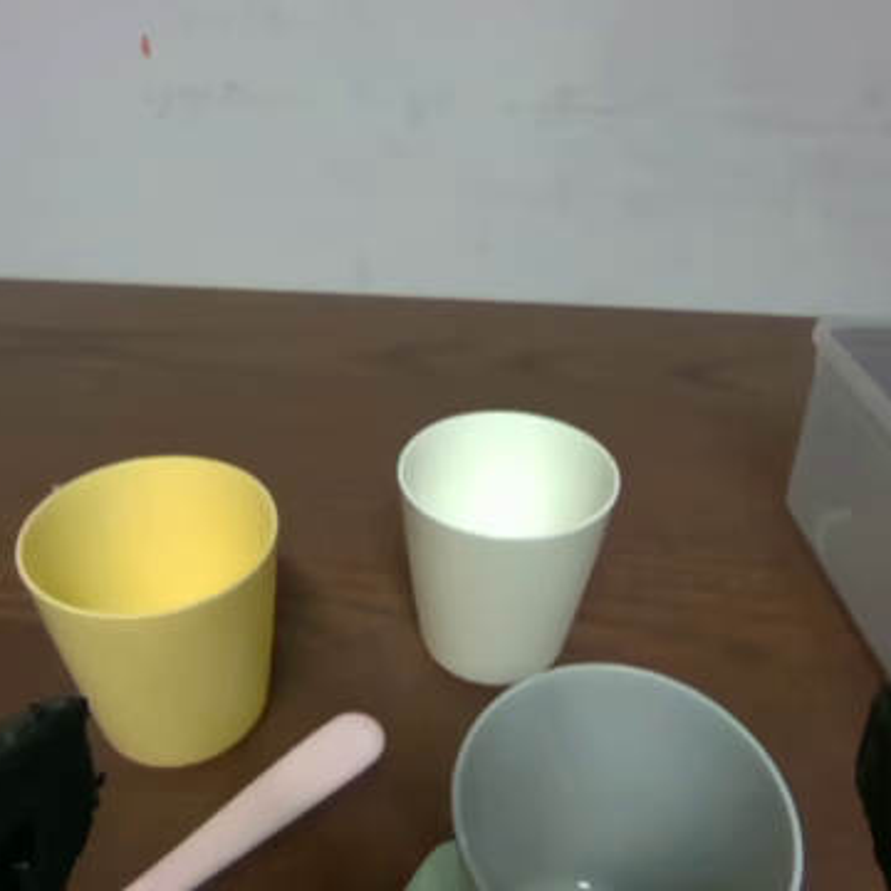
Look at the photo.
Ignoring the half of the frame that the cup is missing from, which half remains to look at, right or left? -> Left
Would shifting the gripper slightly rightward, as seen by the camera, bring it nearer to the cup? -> No
